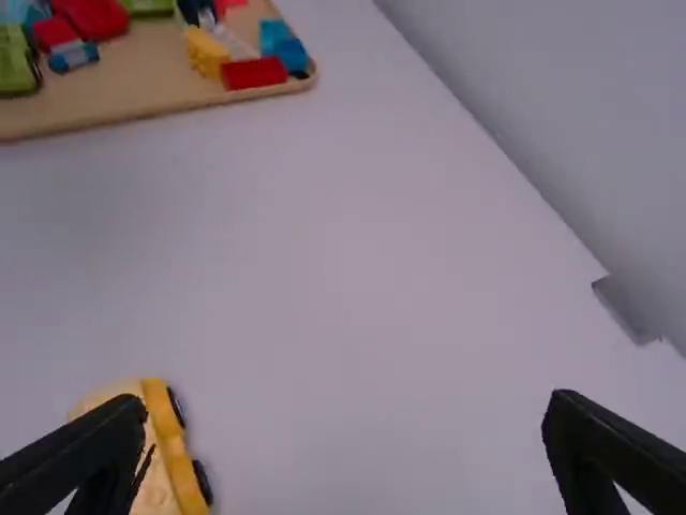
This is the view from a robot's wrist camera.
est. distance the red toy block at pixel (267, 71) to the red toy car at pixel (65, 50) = 0.20 meters
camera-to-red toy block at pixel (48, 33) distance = 0.42 meters
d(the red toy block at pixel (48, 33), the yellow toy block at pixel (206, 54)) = 0.16 meters
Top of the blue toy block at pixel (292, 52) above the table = 0.03 meters
